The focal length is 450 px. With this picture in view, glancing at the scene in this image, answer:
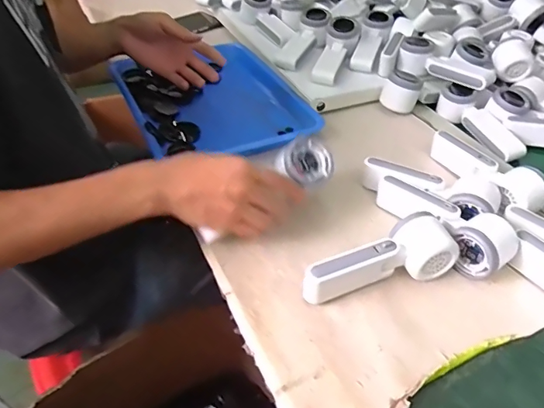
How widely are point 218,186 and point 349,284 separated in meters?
0.162

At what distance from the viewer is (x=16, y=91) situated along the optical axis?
455 millimetres

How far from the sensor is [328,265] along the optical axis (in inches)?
17.04

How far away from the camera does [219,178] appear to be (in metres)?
0.438

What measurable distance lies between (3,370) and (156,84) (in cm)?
85.6

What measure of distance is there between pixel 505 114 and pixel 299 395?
546 millimetres

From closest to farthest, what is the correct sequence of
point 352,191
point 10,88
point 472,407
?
point 472,407 < point 10,88 < point 352,191

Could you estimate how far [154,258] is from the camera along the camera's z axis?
0.625 m

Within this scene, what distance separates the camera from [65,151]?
0.601 metres

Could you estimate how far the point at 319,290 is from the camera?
0.430 meters

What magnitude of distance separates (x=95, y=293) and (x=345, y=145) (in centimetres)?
39.5

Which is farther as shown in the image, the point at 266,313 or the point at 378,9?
the point at 378,9

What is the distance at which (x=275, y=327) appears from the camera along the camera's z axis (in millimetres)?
432

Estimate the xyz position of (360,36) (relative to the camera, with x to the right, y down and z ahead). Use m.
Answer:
(0.163, -0.308, 0.798)

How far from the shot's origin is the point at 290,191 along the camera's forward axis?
498mm

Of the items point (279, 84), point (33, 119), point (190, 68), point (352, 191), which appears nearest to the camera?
point (33, 119)

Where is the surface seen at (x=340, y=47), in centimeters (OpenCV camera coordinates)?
(12.1, -27.6, 77.2)

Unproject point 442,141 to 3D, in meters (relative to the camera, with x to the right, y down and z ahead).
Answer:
(0.241, -0.088, 0.614)

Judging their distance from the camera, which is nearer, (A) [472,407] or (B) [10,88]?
(A) [472,407]

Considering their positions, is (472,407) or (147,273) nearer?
(472,407)

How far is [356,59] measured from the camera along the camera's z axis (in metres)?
0.776

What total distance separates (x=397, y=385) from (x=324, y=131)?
0.373m

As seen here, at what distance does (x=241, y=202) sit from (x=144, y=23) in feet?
1.147
